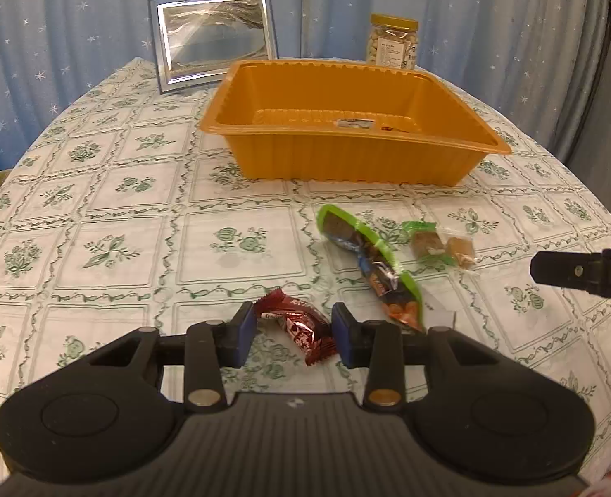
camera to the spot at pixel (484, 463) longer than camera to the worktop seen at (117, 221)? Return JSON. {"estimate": false}
